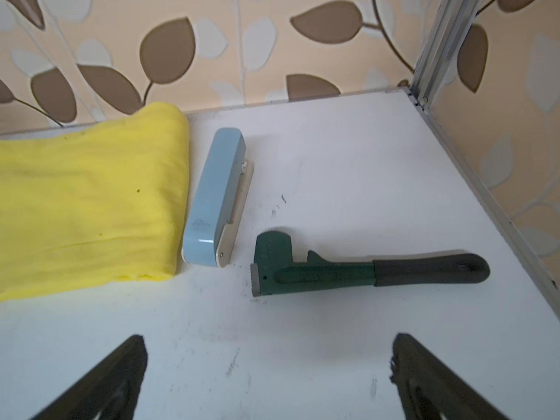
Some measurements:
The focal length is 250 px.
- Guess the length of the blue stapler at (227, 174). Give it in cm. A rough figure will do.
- 15cm
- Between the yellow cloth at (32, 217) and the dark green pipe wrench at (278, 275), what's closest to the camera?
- The dark green pipe wrench
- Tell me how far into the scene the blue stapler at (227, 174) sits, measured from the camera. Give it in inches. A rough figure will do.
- 10in
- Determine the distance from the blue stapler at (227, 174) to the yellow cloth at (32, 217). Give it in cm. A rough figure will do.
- 25cm
